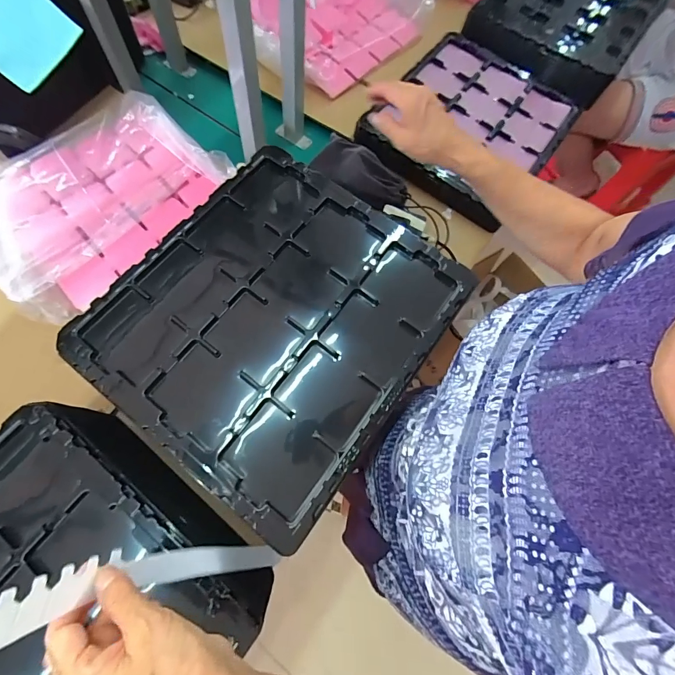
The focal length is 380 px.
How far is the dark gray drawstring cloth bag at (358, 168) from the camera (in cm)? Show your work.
Opposite edges: (322, 149), (406, 201)
Actual size ≈ 18.2 cm
Apparent size = √((406 − 322)² + (201 − 149)²) = 99 px
Distance = focal length × actual size / apparent size = 380 × 18.2 / 99 = 69.9 cm
